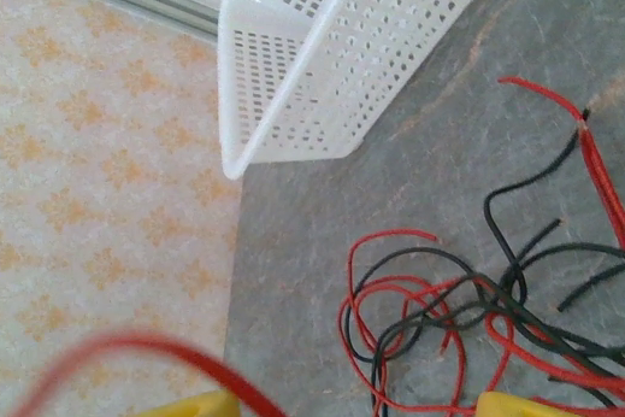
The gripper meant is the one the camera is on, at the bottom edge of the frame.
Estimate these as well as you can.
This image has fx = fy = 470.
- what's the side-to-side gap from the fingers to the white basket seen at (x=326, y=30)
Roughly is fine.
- Left by 2 centimeters.
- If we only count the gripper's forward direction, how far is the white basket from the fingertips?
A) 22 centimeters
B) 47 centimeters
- A
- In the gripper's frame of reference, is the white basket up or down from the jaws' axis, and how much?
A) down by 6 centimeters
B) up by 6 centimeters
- B
